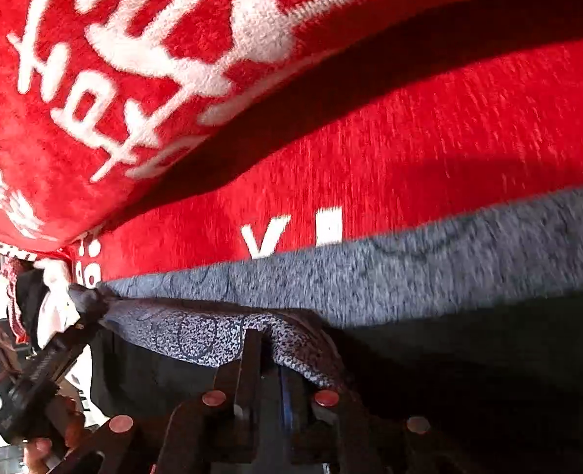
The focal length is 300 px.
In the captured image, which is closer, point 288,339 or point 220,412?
point 220,412

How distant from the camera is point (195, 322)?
15.5 cm

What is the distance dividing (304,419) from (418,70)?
0.140 metres

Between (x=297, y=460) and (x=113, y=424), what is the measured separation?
53mm

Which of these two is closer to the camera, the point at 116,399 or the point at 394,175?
the point at 394,175

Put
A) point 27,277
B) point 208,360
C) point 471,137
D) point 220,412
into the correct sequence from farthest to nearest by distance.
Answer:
point 27,277 > point 208,360 > point 471,137 > point 220,412

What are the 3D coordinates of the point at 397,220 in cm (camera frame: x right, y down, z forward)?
(4.4, -0.7, 12.1)

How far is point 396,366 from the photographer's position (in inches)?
4.64

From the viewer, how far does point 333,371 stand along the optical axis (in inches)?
3.98

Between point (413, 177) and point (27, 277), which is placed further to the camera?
point (27, 277)

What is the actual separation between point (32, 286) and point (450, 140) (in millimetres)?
1334

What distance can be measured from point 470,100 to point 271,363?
134mm

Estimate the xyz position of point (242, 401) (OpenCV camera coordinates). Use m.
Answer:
(-0.014, 0.048, 0.078)

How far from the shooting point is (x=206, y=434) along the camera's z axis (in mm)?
64

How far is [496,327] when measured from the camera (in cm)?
9.4

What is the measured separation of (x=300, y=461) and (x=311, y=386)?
3.3 cm

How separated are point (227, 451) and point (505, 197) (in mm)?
126

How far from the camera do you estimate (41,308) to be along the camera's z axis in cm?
81.1

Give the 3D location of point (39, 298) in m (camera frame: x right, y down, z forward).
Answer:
(-0.967, 0.214, 0.836)

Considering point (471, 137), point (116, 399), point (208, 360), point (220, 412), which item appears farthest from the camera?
point (116, 399)

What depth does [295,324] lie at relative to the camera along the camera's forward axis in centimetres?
12.6

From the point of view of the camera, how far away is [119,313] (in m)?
0.185

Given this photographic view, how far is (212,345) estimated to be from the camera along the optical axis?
14.5 cm
